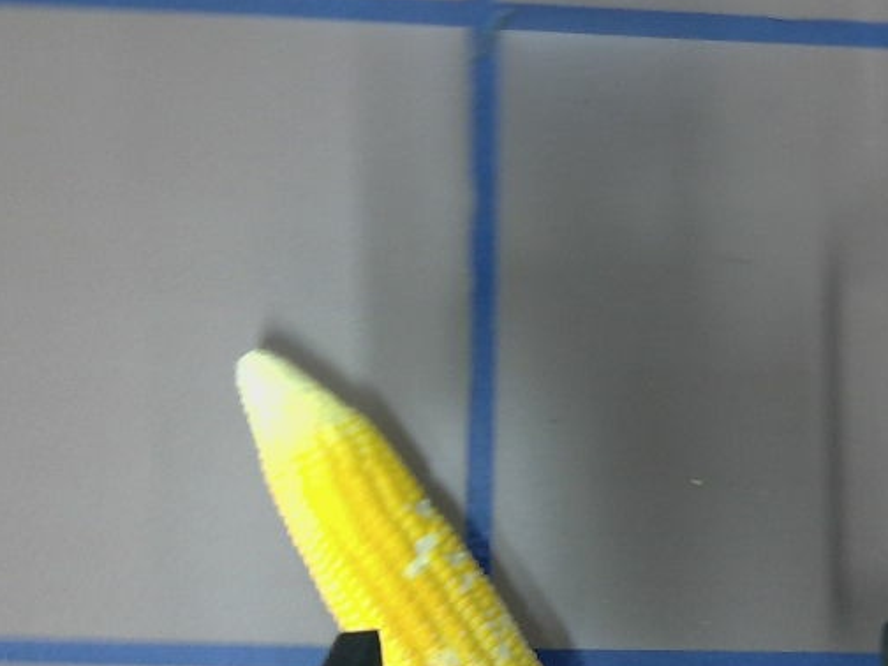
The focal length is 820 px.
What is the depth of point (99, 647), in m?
0.302
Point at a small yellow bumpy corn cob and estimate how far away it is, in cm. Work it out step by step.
Location: (409, 578)
Endpoints: (333, 615), (460, 535)
Size in pixels = √((460 − 333)² + (615 − 535)²) = 150 px
True size ≈ 5.2 cm
Distance = focal length × true size ÷ size in pixels = 820 × 5.2 ÷ 150 = 28.4 cm
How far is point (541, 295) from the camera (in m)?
0.308
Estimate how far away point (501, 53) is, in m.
0.307
